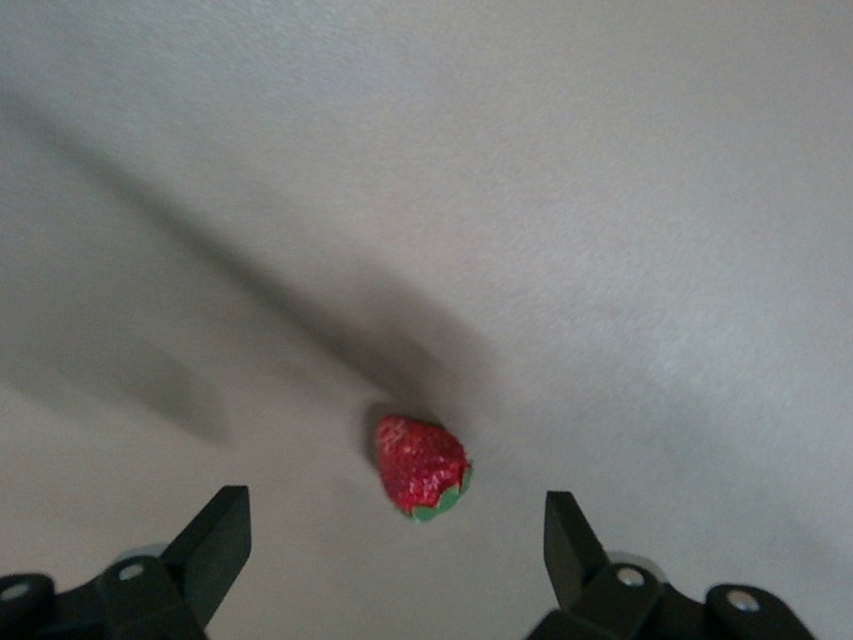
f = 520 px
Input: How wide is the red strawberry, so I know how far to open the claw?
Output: 1.2 inches
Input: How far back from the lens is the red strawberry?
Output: 6.8 inches
